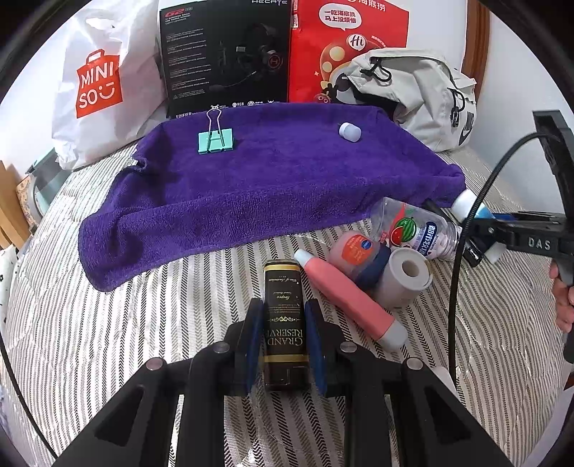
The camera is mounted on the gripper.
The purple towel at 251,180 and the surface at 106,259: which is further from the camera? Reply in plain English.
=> Comparing the surface at 106,259 and the purple towel at 251,180, the more distant object is the purple towel at 251,180.
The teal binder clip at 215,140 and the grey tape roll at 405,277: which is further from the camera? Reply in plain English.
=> Comparing the grey tape roll at 405,277 and the teal binder clip at 215,140, the more distant object is the teal binder clip.
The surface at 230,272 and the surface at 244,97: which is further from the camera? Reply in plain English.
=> Comparing the surface at 244,97 and the surface at 230,272, the more distant object is the surface at 244,97.
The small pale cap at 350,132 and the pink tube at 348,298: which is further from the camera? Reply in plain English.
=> Comparing the pink tube at 348,298 and the small pale cap at 350,132, the more distant object is the small pale cap.
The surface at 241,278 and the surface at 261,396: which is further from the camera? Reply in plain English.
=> Comparing the surface at 261,396 and the surface at 241,278, the more distant object is the surface at 241,278.
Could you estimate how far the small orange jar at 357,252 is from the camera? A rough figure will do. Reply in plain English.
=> Relative to the camera, the small orange jar at 357,252 sits at a depth of 13 cm.
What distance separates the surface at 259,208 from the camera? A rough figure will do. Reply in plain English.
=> The surface at 259,208 lies at roughly 14 cm from the camera.
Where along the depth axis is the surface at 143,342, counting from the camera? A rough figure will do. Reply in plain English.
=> The camera is separated from the surface at 143,342 by 11 cm.
